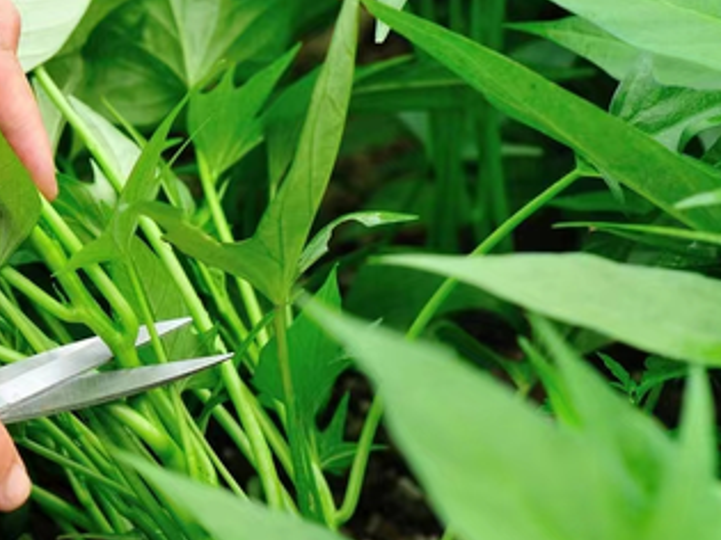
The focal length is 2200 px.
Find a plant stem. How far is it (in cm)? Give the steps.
Location: (420, 328)
Endpoints: (333, 525), (575, 168)
Apparent span = sqrt((575 - 333)**2 + (525 - 168)**2) = 431 px
Real span ~ 13.4 cm
Depth = focal length * real span / apparent span = 2200 * 13.4 / 431 = 68.4 cm
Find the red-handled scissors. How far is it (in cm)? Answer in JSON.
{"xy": [10, 406], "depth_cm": 65.8}
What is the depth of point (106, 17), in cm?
87.2
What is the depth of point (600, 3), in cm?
63.1
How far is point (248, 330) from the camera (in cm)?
76.0
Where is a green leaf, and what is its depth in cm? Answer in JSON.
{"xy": [561, 490], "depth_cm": 46.9}
